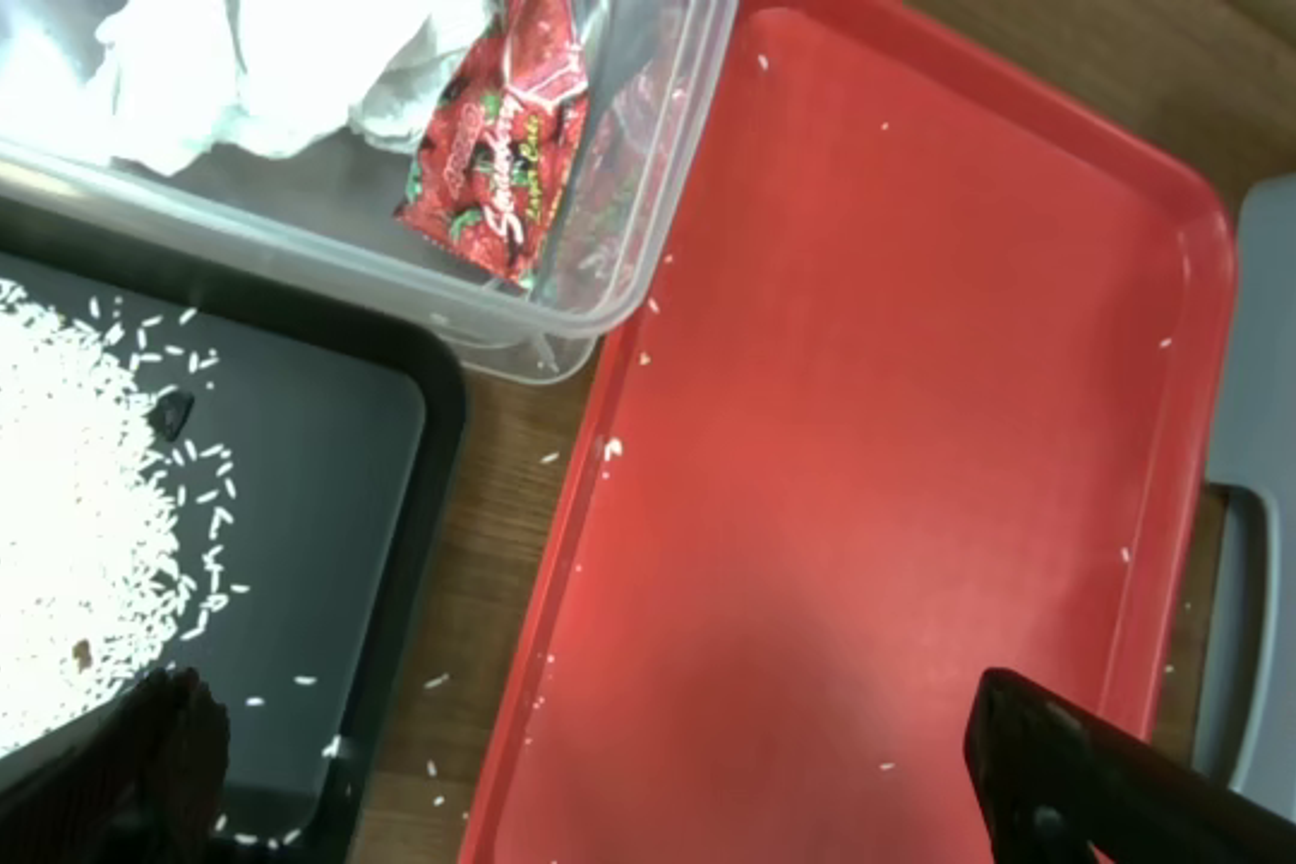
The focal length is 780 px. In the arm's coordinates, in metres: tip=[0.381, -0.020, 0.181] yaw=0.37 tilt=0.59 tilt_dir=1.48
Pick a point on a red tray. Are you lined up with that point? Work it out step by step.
Red tray: pixel (901, 399)
Where the gripper would land: (441, 561)
Offset right in the image ≈ 0.193 m
Offset up in the image ≈ 0.066 m
Image right, in the arm's axes = (cos(yaw), sin(yaw)) = (cos(0.37), sin(0.37)) = (0.932, 0.362)
Image up, in the arm's axes = (-sin(yaw), cos(yaw)) = (-0.362, 0.932)
Move = offset right · image right + offset up · image up = 0.193 · (0.932, 0.362) + 0.066 · (-0.362, 0.932) = (0.156, 0.131) m
Target = tip + move = (0.381, -0.020) + (0.156, 0.131) = (0.537, 0.111) m
Distance to move = √(0.156² + 0.131²) = 0.204 m
Lined up (within 0.02 m)? 0.204 ≥ 0.02, so no
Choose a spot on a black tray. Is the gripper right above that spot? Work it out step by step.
Black tray: pixel (337, 404)
Where the gripper would land: (441, 561)
Offset right in the image ≈ -0.037 m
Offset up in the image ≈ 0.054 m
Image right, in the arm's axes = (cos(yaw), sin(yaw)) = (cos(0.37), sin(0.37)) = (0.932, 0.362)
Image up, in the arm's axes = (-sin(yaw), cos(yaw)) = (-0.362, 0.932)
Move = offset right · image right + offset up · image up = -0.037 · (0.932, 0.362) + 0.054 · (-0.362, 0.932) = (-0.054, 0.037) m
Target = tip + move = (0.381, -0.020) + (-0.054, 0.037) = (0.327, 0.017) m
Distance to move = √((-0.054)² + 0.037²) = 0.065 m
Lined up (within 0.02 m)? 0.065 ≥ 0.02, so no
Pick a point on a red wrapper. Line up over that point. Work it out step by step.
Red wrapper: pixel (507, 123)
Where the gripper would land: (441, 561)
Offset right in the image ≈ 0.017 m
Offset up in the image ≈ 0.154 m
Image right, in the arm's axes = (cos(yaw), sin(yaw)) = (cos(0.37), sin(0.37)) = (0.932, 0.362)
Image up, in the arm's axes = (-sin(yaw), cos(yaw)) = (-0.362, 0.932)
Move = offset right · image right + offset up · image up = 0.017 · (0.932, 0.362) + 0.154 · (-0.362, 0.932) = (-0.040, 0.150) m
Target = tip + move = (0.381, -0.020) + (-0.040, 0.150) = (0.341, 0.130) m
Distance to move = √((-0.040)² + 0.150²) = 0.155 m
Already lined up (within 0.02 m)? 0.155 ≥ 0.02, so no
